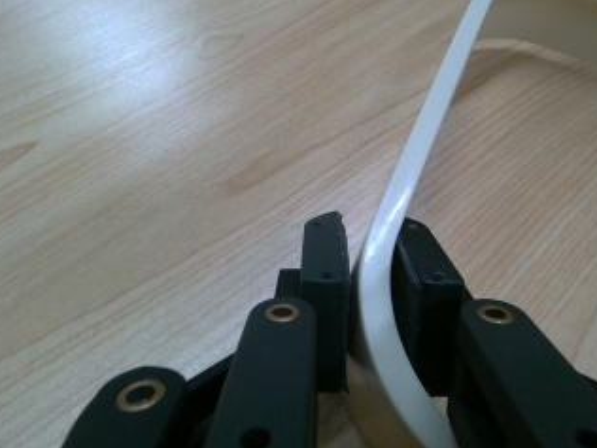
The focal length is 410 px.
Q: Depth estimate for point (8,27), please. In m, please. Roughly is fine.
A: 0.16 m
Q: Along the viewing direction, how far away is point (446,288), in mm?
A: 72 mm
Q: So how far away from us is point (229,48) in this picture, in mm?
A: 161 mm
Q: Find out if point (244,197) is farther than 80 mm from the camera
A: yes
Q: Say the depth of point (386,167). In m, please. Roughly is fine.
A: 0.13 m
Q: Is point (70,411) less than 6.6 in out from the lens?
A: yes
